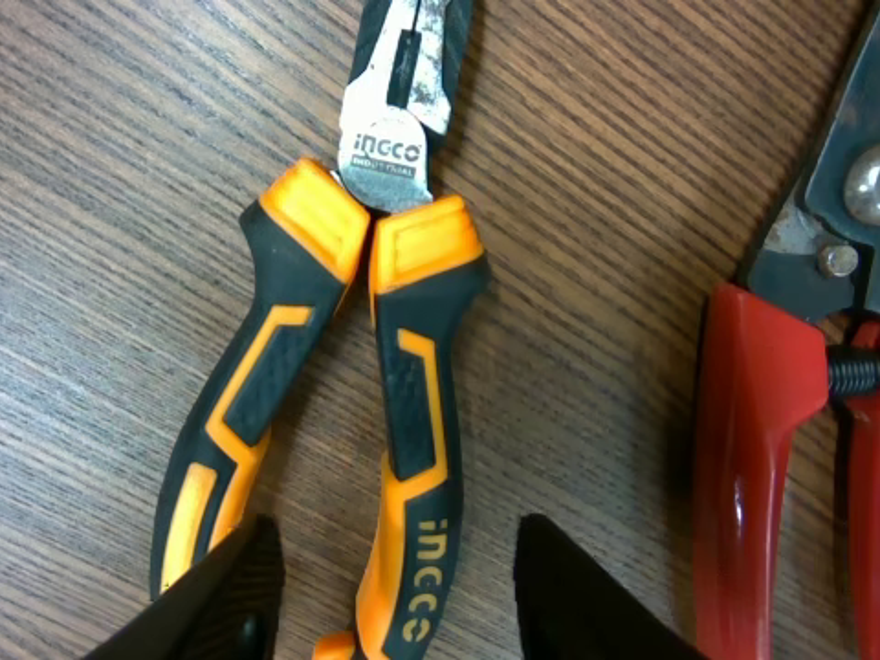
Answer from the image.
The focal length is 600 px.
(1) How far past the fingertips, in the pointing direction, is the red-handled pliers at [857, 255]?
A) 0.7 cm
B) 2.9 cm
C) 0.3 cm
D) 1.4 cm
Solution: B
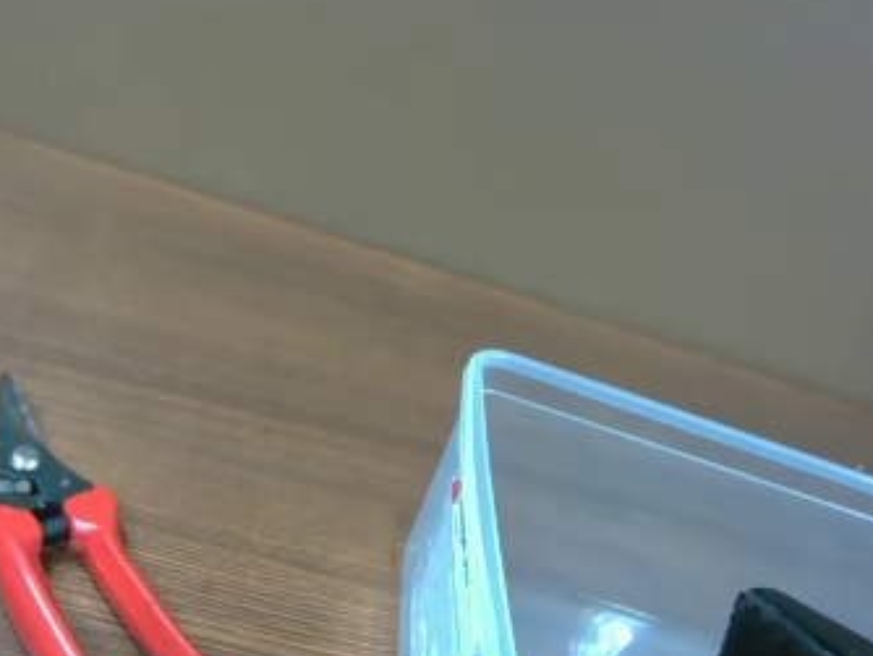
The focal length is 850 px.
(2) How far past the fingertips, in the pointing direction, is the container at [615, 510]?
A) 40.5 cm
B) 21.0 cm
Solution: B
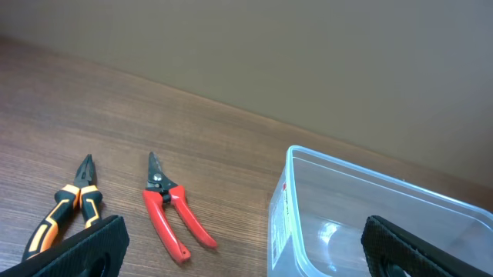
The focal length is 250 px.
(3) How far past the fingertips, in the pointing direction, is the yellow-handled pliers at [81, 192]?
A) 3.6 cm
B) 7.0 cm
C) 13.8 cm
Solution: C
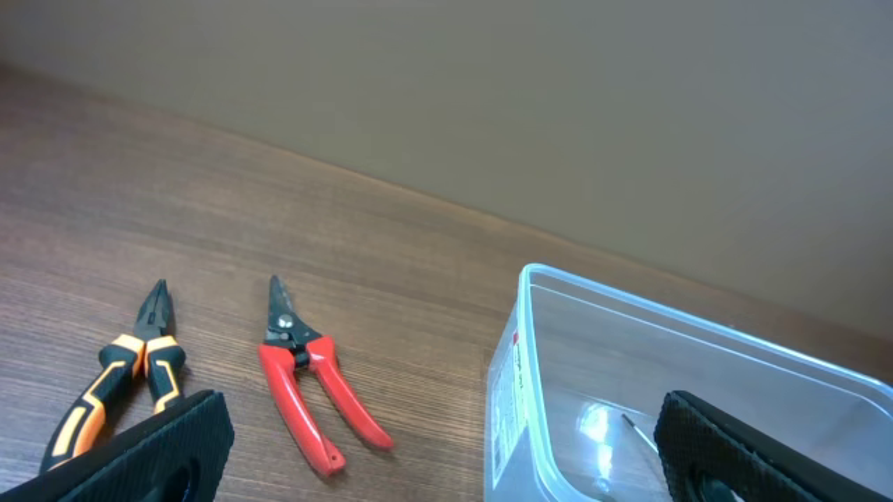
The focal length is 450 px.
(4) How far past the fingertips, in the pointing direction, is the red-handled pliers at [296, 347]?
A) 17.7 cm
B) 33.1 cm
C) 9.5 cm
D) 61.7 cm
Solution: A
